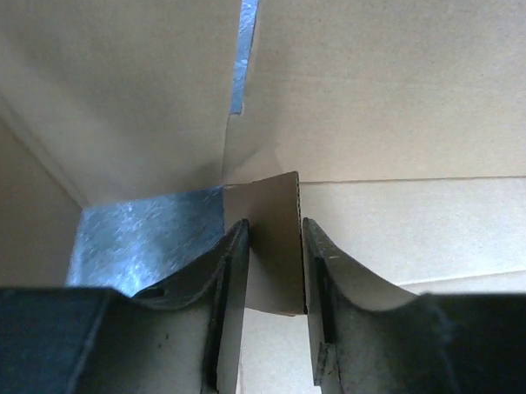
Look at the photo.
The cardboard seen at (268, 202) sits 18 mm from the gripper's fingertips.
